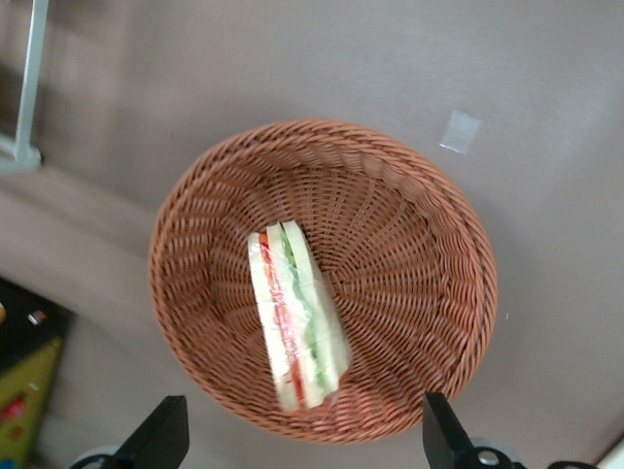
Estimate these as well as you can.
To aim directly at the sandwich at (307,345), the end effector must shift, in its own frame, down.
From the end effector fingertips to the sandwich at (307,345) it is 133 mm.
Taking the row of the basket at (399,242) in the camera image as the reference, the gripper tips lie below it.
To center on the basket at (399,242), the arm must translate right.
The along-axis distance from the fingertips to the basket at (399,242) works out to 201 mm.
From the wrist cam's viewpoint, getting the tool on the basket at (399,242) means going up.
